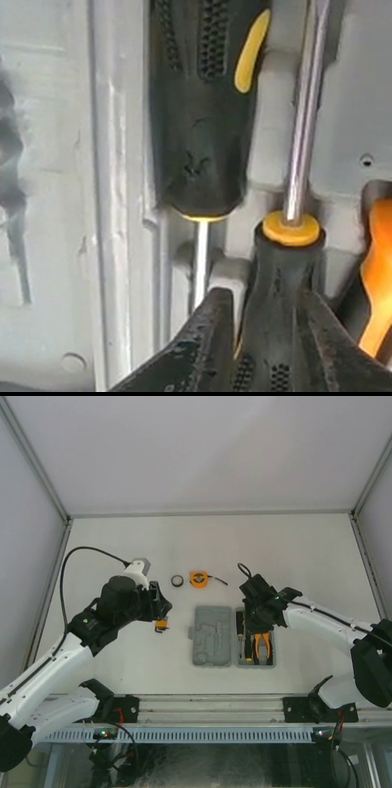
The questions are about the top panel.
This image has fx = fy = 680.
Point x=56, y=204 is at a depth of 198 millimetres.
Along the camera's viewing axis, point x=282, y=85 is 155 millimetres out.
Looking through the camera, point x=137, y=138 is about 165 millimetres away.
